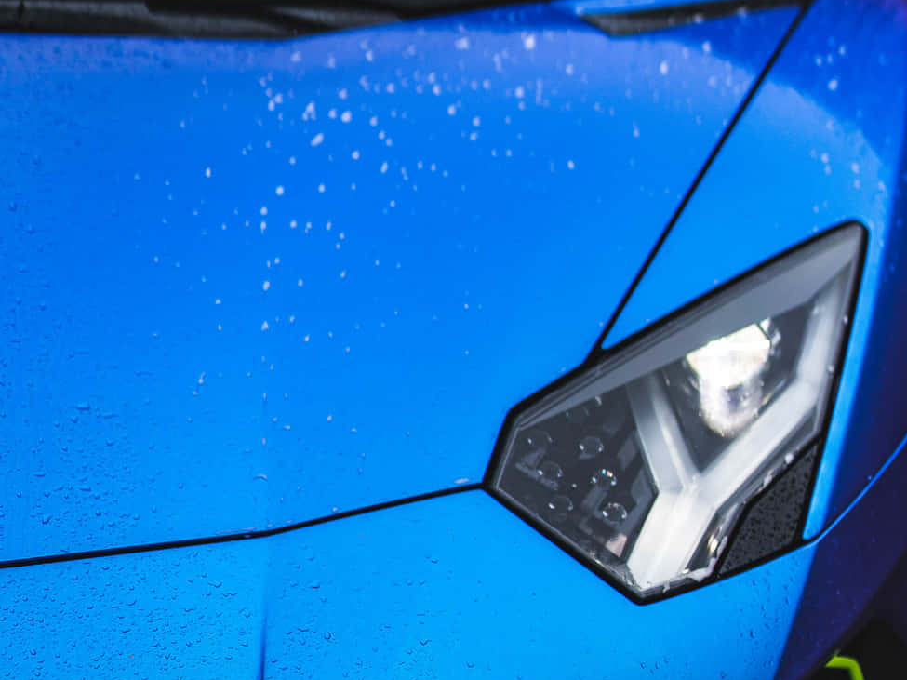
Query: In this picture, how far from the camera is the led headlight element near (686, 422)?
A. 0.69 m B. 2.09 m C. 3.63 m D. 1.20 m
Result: B
